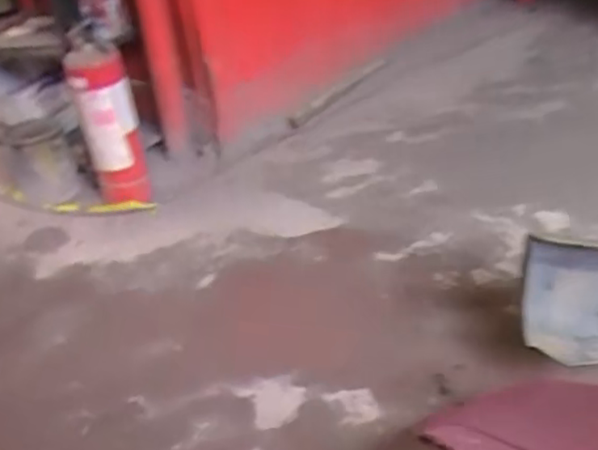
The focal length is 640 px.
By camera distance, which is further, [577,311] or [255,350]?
[255,350]

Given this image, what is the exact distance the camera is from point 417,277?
134.7cm

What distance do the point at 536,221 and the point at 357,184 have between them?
1.451ft

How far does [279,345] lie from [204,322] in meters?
0.167

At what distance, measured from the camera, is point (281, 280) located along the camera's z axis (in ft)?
4.705

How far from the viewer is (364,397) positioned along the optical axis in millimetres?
1089

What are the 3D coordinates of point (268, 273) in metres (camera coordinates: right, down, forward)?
(-0.068, 0.108, 1.433)

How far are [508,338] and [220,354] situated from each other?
538 mm

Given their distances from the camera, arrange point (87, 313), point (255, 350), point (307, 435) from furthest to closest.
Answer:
1. point (87, 313)
2. point (255, 350)
3. point (307, 435)

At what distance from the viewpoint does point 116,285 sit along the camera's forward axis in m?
1.467

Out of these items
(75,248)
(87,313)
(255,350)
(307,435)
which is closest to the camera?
(307,435)

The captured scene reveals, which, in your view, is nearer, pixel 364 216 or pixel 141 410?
pixel 141 410

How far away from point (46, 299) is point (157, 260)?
26.2 centimetres

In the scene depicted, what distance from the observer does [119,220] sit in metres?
1.709

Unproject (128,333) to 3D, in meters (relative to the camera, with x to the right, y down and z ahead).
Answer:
(-0.364, 0.230, 1.362)

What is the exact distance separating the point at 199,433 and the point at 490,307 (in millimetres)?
602

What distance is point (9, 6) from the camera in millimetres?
2117

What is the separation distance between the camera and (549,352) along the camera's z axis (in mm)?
984

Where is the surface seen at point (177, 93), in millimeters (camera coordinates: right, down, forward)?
(-347, -374, 1823)

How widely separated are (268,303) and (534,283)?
1.882ft

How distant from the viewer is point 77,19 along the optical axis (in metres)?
1.572

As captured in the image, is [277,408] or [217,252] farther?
[217,252]

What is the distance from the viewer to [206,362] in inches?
48.51
